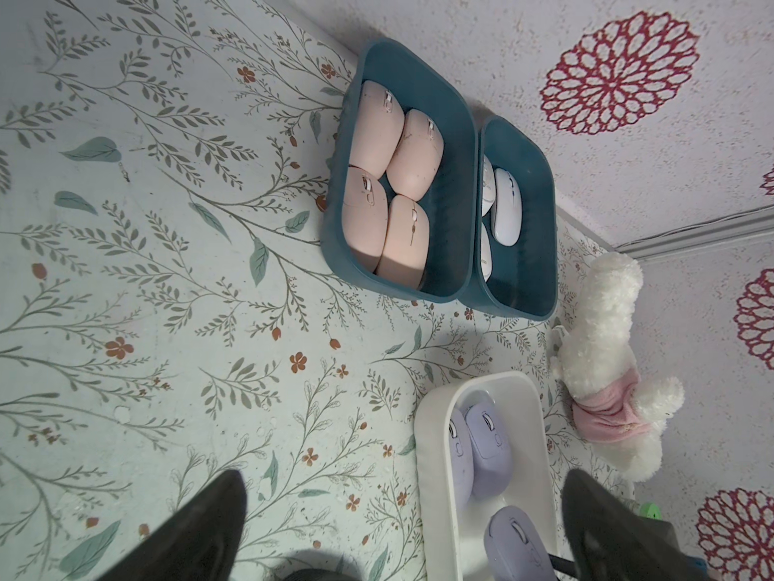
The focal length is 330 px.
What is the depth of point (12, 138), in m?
0.217
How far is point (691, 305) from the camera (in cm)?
71.2
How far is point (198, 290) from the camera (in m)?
0.267
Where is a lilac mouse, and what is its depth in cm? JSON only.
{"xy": [519, 562], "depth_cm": 30.8}
